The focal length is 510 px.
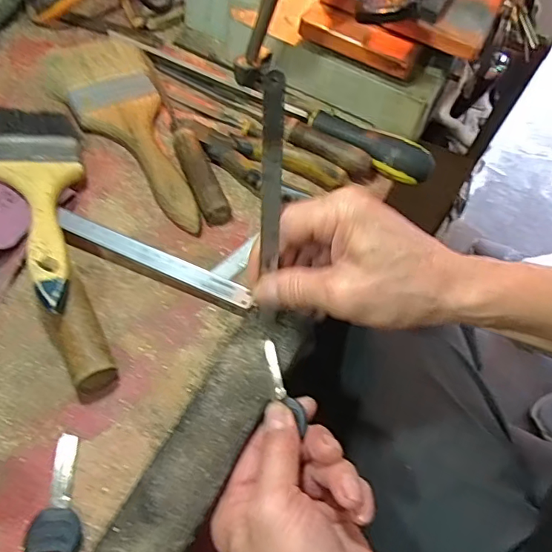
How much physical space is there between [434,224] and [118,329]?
70.8 cm

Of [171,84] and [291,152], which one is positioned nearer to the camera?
[291,152]

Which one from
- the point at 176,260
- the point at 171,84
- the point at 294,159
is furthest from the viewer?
the point at 171,84

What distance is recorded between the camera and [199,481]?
0.286 metres

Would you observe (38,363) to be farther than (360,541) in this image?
Yes

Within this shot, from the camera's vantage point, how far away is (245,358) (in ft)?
1.075

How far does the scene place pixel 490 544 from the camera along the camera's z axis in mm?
338

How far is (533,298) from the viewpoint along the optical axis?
284mm

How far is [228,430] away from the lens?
30.2 cm

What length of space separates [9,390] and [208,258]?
0.154 meters

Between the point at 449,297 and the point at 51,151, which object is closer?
the point at 449,297

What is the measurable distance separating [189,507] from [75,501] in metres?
0.065

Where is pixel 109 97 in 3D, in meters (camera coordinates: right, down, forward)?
(-0.142, -0.152, 0.433)

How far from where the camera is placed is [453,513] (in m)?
0.347

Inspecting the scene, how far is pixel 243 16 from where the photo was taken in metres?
0.459

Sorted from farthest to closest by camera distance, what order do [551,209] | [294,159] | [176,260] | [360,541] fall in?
[551,209]
[294,159]
[176,260]
[360,541]

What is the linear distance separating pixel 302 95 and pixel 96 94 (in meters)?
0.182

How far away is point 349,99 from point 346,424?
0.912 feet

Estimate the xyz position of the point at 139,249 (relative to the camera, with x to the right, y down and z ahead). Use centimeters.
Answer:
(-9.5, -1.8, 35.7)

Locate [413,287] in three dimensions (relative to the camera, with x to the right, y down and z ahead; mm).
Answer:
(76, 6, 281)

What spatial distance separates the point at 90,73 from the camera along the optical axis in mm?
439

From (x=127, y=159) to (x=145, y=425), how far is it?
0.220 m

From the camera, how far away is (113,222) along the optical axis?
0.383 m
